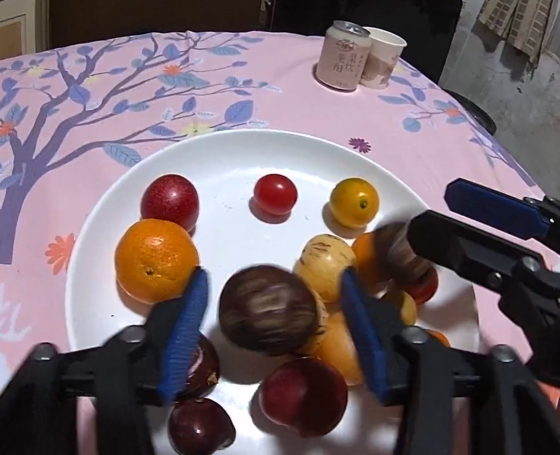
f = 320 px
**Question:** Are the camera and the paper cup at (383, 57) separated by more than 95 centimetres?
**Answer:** No.

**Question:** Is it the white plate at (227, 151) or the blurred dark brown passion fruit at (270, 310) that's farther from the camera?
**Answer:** Looks like the white plate.

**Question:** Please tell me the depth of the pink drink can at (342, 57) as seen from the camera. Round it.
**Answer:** 37 centimetres.

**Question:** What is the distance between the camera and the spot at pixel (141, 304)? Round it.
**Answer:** Estimated at 17 centimetres.

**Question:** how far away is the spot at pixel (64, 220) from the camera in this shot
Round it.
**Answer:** 19 centimetres from the camera.

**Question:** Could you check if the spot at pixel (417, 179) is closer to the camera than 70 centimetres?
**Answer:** Yes.

